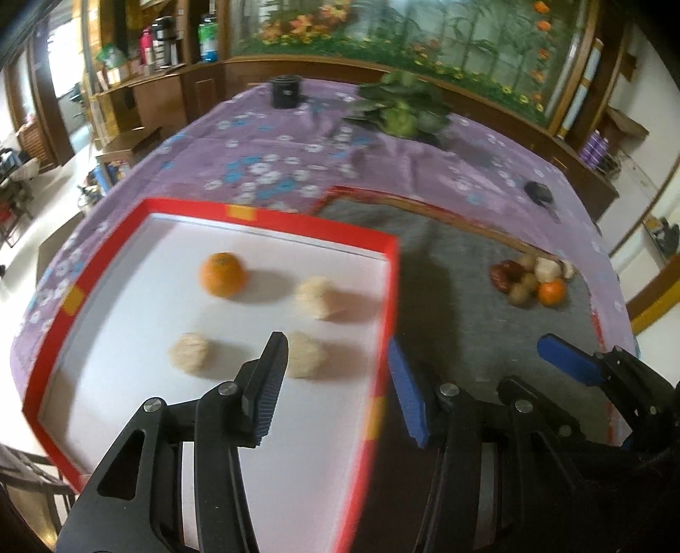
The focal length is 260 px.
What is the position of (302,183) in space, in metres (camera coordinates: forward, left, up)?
(0.285, 0.039, 0.107)

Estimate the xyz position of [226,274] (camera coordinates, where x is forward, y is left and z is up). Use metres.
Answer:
(0.168, 0.075, 0.002)

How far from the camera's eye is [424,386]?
3.15 inches

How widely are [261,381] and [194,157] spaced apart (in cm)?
35.5

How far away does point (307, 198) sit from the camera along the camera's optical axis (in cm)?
26.9

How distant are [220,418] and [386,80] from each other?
0.442 metres

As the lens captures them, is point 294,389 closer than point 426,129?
Yes

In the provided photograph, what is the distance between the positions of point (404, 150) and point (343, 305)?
282 millimetres

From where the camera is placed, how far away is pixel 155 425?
54 millimetres

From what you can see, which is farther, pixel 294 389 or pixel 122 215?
pixel 122 215

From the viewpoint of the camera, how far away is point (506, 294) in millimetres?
223

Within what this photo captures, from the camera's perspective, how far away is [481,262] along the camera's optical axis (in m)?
0.241

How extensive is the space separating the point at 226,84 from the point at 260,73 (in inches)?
8.59

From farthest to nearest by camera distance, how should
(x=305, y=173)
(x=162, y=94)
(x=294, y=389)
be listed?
1. (x=162, y=94)
2. (x=305, y=173)
3. (x=294, y=389)

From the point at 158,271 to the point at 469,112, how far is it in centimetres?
141.0

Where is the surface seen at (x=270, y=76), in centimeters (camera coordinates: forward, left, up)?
(101.6, 33.7, 102.4)

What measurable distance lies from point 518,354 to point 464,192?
0.222 meters

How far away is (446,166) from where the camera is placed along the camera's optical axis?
35.0 centimetres

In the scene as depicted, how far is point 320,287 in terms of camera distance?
0.541 feet

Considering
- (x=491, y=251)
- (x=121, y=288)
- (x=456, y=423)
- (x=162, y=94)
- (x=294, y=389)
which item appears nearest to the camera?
(x=456, y=423)

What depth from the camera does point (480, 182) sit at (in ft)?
1.065

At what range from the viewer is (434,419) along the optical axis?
6.7cm
